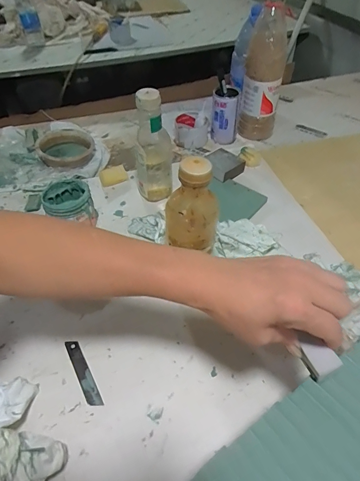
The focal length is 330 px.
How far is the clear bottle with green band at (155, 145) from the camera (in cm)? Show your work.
Opposite edges: (152, 88), (153, 202)
Real span ≈ 20.6 cm
Span in pixels = sqrt((153 - 152)^2 + (202 - 88)^2) = 114 px
Distance from the camera = focal length * real span / span in pixels = 330 * 20.6 / 114 = 59.6 cm
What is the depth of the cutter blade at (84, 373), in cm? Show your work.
Opposite edges: (70, 341), (96, 406)
Real span ≈ 9.1 cm
Span in pixels = sqrt((96 - 70)^2 + (406 - 341)^2) = 70 px
Distance from the camera = focal length * real span / span in pixels = 330 * 9.1 / 70 = 42.9 cm
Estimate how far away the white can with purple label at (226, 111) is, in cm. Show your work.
Opposite edges: (227, 85), (224, 145)
Real span ≈ 14.2 cm
Span in pixels = sqrt((227 - 224)^2 + (145 - 85)^2) = 60 px
Distance from the camera = focal length * real span / span in pixels = 330 * 14.2 / 60 = 78.1 cm
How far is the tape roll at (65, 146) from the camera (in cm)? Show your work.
Opposite edges: (35, 148), (95, 148)
Real span ≈ 13.8 cm
Span in pixels = 95 - 35 = 60 px
Distance from the camera = focal length * real span / span in pixels = 330 * 13.8 / 60 = 75.9 cm
